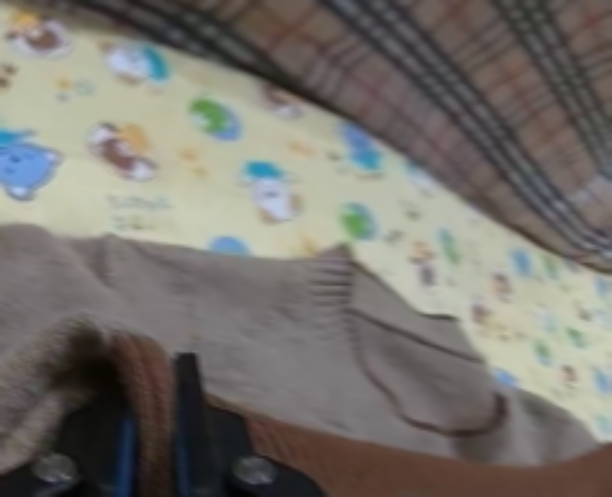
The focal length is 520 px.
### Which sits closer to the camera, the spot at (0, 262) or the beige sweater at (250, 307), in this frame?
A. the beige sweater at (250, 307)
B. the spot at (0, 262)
B

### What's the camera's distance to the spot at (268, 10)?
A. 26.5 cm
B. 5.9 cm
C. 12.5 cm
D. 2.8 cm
A

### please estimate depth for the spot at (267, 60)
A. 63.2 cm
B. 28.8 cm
B

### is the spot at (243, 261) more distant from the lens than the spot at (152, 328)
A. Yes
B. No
A

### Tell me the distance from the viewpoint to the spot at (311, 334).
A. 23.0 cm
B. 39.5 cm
A

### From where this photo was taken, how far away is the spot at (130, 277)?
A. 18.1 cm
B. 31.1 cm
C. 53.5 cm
A

